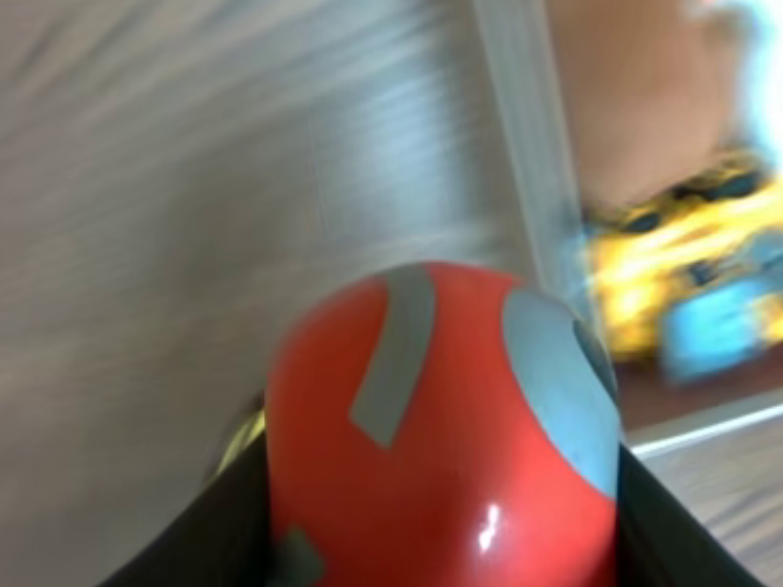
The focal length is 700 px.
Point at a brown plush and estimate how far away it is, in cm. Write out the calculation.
Pixel: (646, 46)
Endpoints: (558, 62), (744, 28)
Span in pixels = sqrt((744 - 558)^2 + (62 - 28)^2) = 189 px
Real span ≈ 6.2 cm
Distance = focal length * real span / span in pixels = 700 * 6.2 / 189 = 23.0 cm
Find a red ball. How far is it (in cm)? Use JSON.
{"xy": [446, 420], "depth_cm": 6.9}
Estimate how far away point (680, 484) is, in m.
0.331
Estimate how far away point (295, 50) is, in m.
0.288
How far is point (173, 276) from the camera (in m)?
0.288
